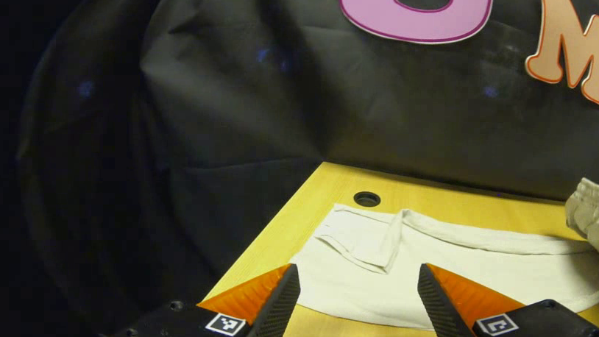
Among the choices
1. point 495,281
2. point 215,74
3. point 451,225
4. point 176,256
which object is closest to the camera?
point 495,281

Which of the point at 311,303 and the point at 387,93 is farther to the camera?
the point at 387,93

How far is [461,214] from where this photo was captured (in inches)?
14.40

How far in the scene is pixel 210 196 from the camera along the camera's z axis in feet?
1.896

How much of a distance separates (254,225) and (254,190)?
12.3cm

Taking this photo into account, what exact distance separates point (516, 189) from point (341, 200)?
0.418m

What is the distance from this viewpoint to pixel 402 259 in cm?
28.6

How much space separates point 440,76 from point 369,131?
0.636 feet

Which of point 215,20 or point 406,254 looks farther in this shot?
point 215,20

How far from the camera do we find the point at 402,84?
37.3cm

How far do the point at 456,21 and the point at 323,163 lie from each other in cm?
45.8

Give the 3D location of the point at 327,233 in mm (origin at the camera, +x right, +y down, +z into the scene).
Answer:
(40, 115, 354)

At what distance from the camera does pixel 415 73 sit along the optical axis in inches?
13.75

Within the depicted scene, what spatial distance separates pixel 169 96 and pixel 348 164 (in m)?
0.462

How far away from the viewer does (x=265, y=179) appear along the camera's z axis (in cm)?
57.0

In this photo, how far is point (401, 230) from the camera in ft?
1.088

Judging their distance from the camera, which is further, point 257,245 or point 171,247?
point 171,247

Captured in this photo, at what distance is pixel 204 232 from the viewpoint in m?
0.618

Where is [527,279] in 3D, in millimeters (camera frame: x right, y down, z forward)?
(316, 196, 183)

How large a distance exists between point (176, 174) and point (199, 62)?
30.1cm

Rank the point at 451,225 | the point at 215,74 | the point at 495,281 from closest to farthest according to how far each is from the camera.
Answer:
the point at 495,281, the point at 451,225, the point at 215,74

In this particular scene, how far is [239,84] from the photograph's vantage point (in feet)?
1.509

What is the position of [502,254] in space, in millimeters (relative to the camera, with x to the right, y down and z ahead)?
(307, 163, 245)
